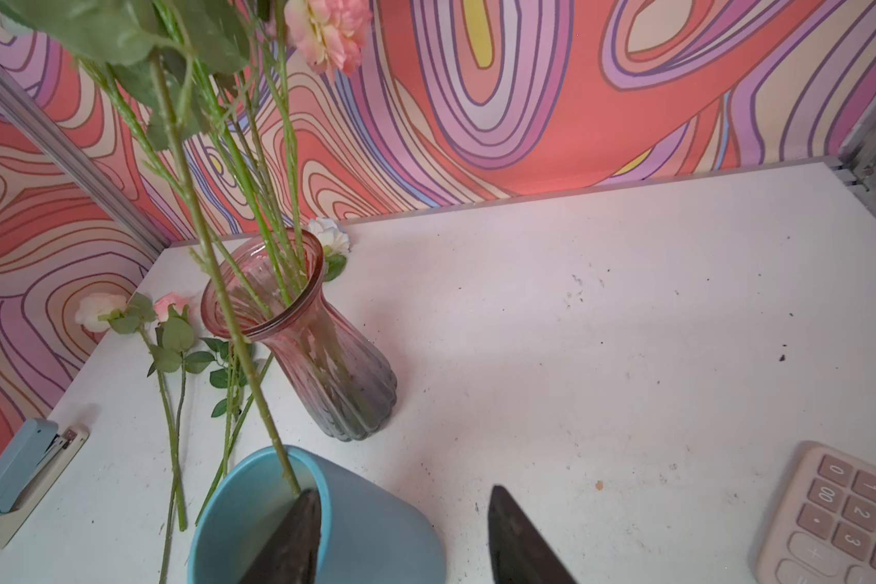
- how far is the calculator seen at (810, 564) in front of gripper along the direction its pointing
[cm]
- 8.1 cm.
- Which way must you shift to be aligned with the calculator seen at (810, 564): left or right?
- Right.
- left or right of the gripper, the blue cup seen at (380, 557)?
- Left.
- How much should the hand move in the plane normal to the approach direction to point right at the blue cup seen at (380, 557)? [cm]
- Left 1.1 cm / down 11.1 cm.
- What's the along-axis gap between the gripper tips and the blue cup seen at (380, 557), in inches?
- 2.0 in.
